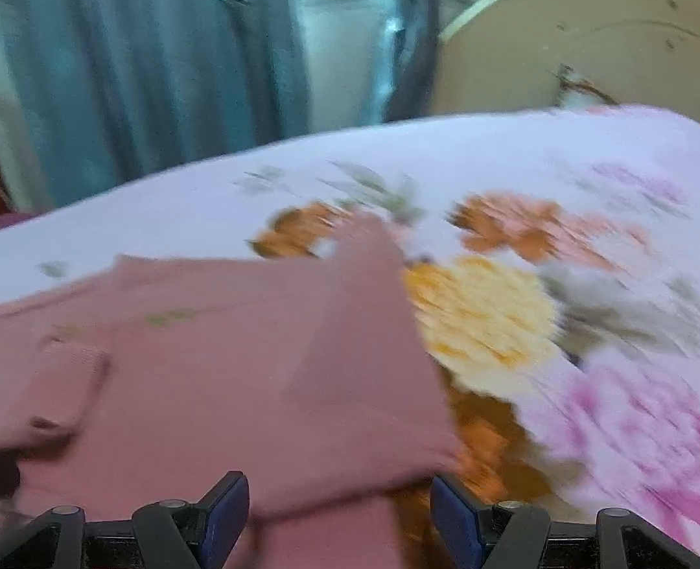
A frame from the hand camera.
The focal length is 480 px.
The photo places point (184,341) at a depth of 28.8 centimetres.
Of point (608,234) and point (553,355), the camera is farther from point (608,234).
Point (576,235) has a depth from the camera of 35.5 centimetres.
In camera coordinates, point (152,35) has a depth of 112.5 centimetres.
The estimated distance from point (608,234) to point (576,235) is 2.9 centimetres.
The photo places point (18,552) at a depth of 6.1 centimetres.
